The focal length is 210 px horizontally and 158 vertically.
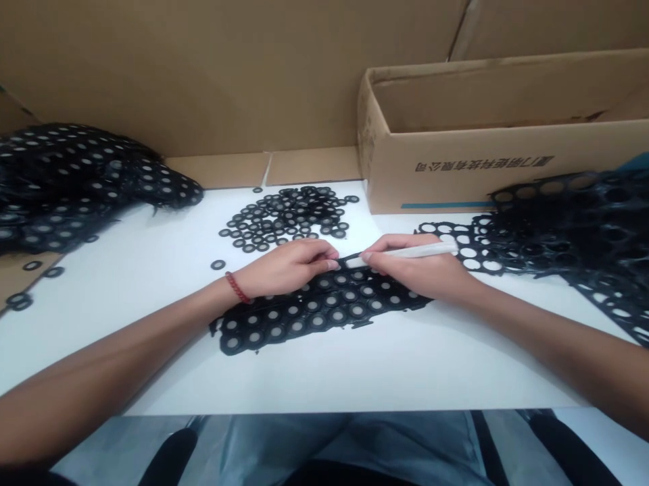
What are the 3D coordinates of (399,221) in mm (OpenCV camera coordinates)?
(115, -44, 326)

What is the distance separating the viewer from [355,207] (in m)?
0.355

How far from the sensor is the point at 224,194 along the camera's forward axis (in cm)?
40.5

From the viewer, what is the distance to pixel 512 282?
0.802 feet

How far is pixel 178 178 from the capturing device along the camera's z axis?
0.367 m

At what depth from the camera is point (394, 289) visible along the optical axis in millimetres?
248

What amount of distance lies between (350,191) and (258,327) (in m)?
0.310

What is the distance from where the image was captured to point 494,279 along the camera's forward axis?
24.8 cm

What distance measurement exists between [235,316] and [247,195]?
278mm

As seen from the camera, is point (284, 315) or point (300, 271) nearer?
point (300, 271)

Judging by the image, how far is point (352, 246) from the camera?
0.970ft

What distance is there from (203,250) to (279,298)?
15.5 centimetres

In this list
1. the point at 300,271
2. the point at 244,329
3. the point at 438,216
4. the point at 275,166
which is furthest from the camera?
the point at 275,166

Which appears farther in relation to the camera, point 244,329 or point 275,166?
point 275,166

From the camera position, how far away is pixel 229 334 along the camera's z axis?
0.752 ft

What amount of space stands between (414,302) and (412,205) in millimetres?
179

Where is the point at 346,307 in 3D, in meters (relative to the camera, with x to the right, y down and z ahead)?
(0.025, 0.096, 0.237)

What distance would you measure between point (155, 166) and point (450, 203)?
0.466 meters

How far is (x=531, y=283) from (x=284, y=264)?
0.284 m

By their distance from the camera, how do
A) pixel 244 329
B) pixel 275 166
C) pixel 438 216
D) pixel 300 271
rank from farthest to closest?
pixel 275 166 > pixel 438 216 > pixel 244 329 > pixel 300 271

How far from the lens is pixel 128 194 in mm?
317

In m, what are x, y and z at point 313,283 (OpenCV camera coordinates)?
(-0.012, 0.064, 0.254)
